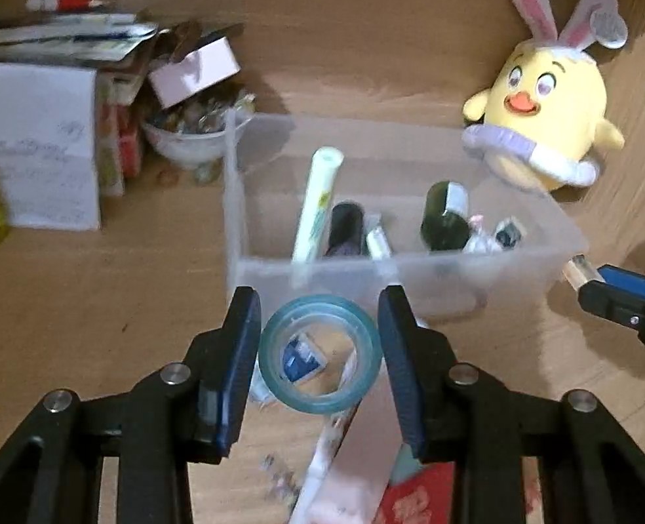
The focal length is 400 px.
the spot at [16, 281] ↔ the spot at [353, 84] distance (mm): 387
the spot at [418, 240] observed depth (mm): 343
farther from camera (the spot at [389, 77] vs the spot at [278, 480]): spot at [389, 77]
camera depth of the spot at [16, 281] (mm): 232
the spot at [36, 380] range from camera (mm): 192
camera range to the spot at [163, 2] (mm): 298
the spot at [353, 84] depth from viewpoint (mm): 419
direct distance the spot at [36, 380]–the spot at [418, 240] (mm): 310
